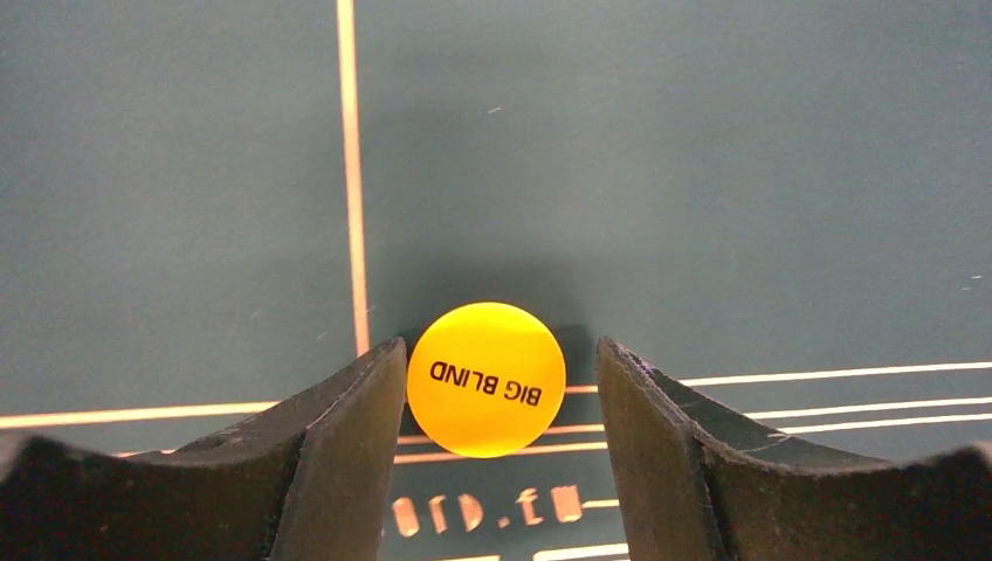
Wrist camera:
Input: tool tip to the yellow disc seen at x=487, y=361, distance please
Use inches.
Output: 0.4
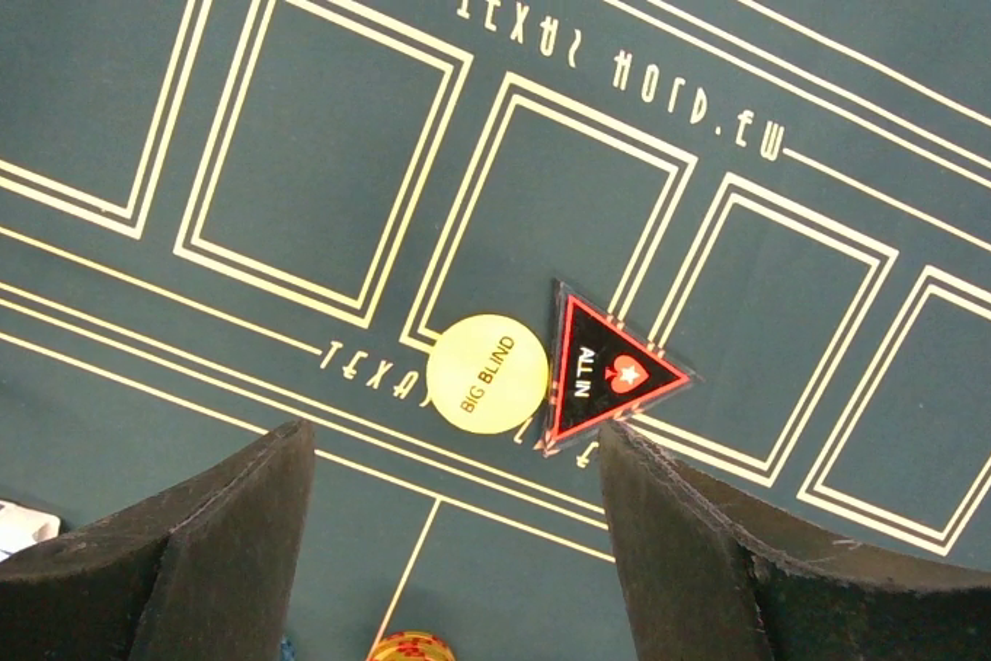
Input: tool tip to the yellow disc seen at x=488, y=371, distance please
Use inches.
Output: 4.1
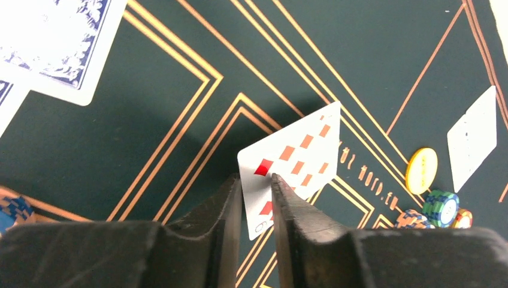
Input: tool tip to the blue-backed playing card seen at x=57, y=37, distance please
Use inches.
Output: 4.6
